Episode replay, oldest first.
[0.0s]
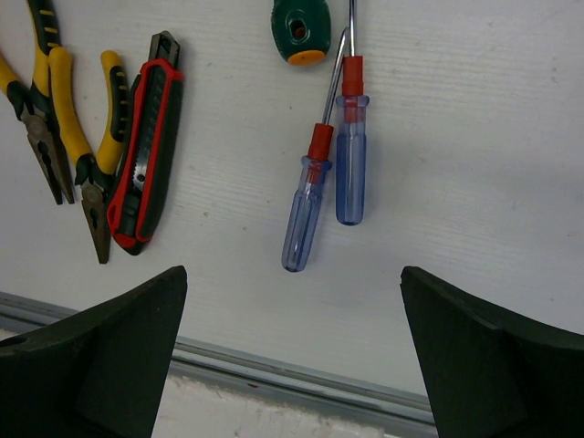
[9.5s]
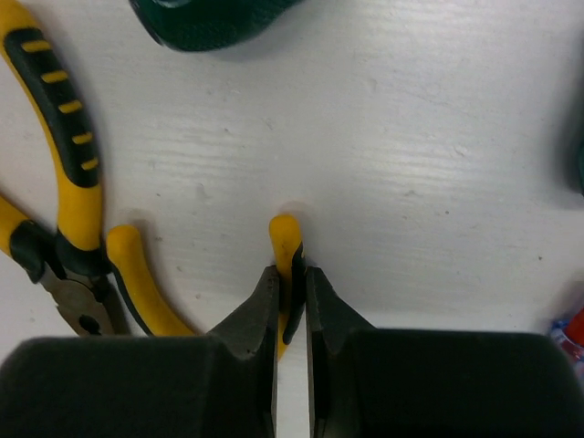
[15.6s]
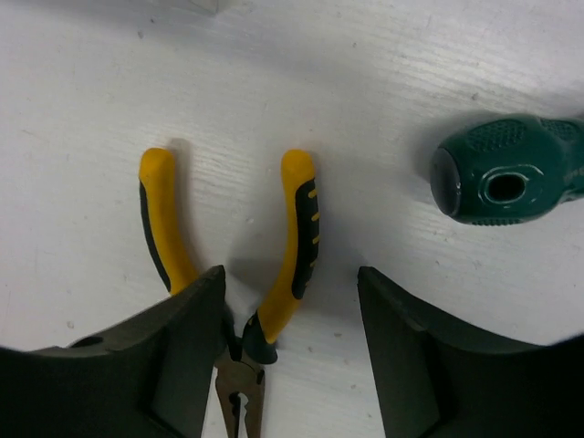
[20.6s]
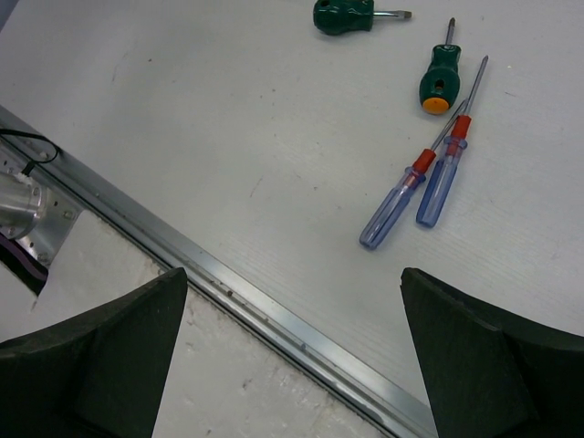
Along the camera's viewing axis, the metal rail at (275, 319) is 13.6 in out.
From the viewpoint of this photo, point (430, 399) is 4.6 in away.
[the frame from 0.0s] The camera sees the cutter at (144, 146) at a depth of 9.7 in.
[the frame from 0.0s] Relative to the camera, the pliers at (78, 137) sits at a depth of 10.3 in.
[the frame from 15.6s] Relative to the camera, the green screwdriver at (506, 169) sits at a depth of 3.9 in.
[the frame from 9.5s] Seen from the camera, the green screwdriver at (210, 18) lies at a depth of 3.4 in.
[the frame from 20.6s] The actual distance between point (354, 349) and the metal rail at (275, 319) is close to 3.1 in.
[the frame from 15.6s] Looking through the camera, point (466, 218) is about 4.3 in away.
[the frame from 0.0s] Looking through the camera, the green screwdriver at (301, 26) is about 7.7 in away.
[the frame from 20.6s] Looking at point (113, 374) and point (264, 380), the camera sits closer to point (113, 374).
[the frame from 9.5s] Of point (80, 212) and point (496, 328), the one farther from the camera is point (496, 328).
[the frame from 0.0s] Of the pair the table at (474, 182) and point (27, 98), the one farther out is point (27, 98).
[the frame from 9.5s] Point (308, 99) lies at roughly 4.7 in from the camera.
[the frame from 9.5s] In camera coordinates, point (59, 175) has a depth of 4.8 in.
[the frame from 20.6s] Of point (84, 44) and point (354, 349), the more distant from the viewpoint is point (84, 44).
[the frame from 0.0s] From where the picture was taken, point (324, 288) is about 10.4 in away.
